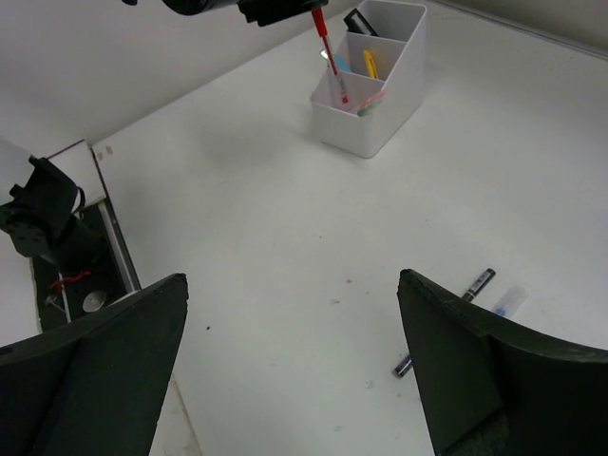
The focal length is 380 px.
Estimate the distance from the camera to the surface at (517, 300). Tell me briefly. It's 35.2 centimetres away.
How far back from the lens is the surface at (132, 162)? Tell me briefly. 62.9 centimetres.
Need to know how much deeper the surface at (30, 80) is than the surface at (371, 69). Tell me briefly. About 11.0 centimetres.
